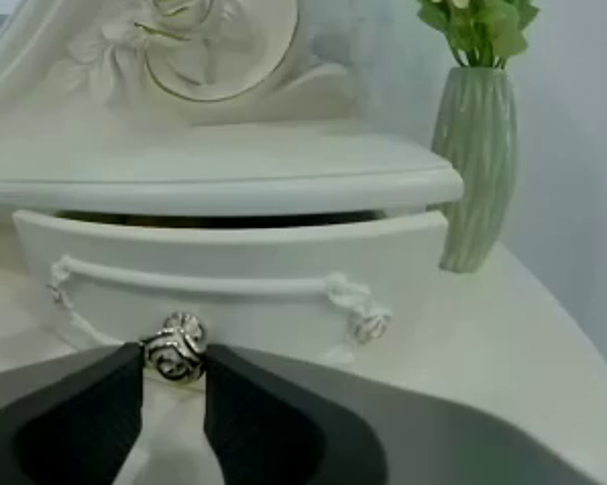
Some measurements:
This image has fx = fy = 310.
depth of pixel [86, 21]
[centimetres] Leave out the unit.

15.4

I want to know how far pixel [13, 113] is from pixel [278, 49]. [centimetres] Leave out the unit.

25.0

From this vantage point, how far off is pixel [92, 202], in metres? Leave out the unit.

0.091

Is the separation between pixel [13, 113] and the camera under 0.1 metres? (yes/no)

No.

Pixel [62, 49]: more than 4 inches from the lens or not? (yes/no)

Yes.

